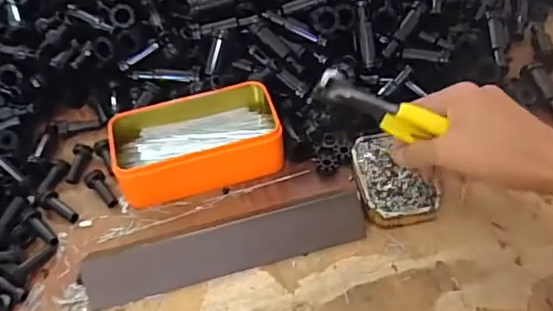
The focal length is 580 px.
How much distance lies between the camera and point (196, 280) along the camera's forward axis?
0.45m

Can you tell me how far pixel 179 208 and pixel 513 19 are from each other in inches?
15.70

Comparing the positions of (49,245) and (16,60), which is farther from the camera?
(16,60)

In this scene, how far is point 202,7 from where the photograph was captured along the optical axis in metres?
0.56

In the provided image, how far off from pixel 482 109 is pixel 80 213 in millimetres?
335

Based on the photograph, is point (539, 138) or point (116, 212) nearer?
point (539, 138)

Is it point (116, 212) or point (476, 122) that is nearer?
point (476, 122)

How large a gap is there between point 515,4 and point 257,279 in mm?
411

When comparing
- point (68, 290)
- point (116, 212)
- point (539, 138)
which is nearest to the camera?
point (539, 138)

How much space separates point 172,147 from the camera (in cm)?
54.1

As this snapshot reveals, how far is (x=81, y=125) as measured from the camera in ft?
1.89

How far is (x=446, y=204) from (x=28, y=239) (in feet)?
1.13

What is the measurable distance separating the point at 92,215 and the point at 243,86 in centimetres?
17.3

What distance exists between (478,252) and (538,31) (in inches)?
10.74

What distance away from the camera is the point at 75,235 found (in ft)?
1.59

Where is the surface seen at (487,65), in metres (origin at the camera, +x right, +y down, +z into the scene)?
(0.193, -0.082, 0.529)

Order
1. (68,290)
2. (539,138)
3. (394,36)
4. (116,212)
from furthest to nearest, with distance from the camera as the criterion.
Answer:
(394,36) → (116,212) → (68,290) → (539,138)

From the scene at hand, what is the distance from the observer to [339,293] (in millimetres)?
432

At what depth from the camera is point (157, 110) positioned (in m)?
0.53

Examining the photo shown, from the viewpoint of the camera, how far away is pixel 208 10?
0.56m

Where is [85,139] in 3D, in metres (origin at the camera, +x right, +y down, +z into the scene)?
(-0.185, -0.016, 0.561)

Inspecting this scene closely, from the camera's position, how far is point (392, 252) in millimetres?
451

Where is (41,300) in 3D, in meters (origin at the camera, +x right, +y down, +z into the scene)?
(-0.182, 0.112, 0.449)
